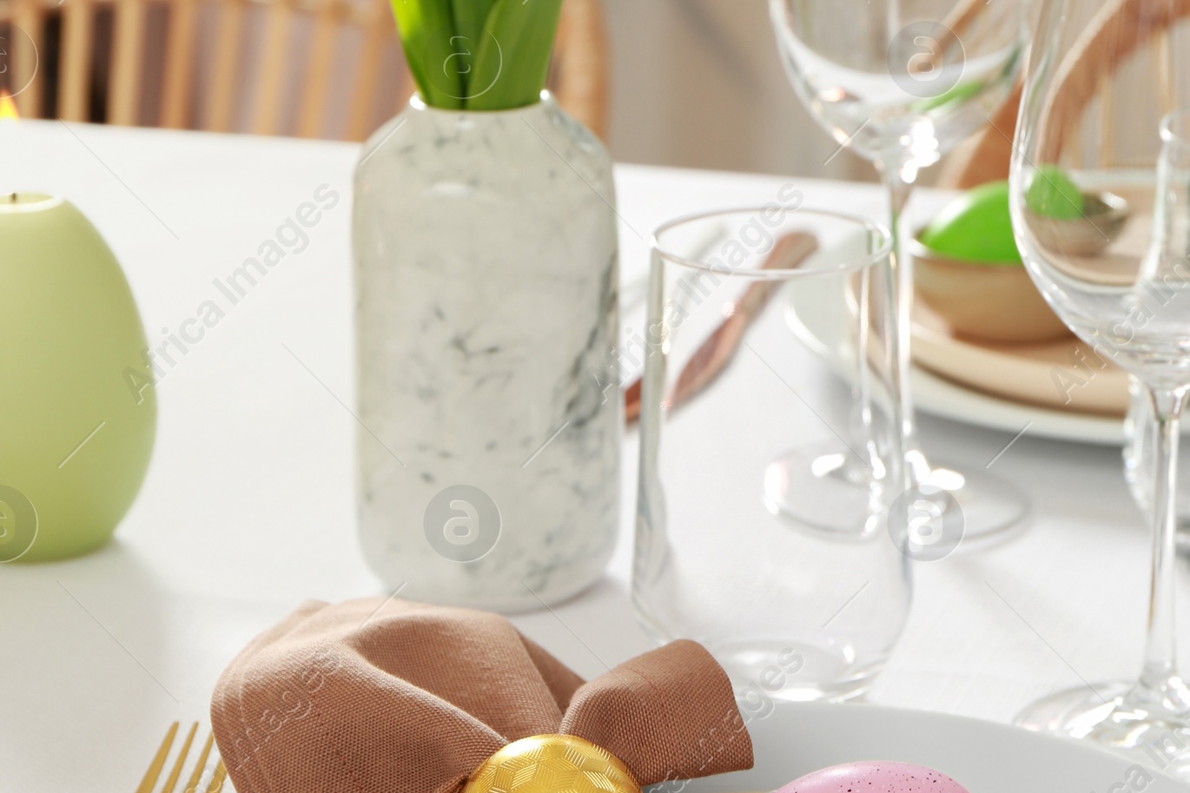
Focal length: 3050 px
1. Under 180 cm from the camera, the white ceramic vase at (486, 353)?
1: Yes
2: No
1
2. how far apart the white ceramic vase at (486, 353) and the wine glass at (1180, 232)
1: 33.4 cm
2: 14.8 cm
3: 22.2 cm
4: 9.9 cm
3
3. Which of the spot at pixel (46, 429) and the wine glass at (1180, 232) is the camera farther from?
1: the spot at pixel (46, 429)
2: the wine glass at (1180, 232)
1
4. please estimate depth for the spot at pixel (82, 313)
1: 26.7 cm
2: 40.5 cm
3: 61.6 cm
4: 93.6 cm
4
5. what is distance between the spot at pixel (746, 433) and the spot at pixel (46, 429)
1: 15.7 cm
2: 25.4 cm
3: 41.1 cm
2
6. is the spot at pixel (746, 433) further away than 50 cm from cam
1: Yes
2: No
1
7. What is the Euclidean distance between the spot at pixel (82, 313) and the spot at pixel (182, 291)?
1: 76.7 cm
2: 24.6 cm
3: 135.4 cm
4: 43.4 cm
2
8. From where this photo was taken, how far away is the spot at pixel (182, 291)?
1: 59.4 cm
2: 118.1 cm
2
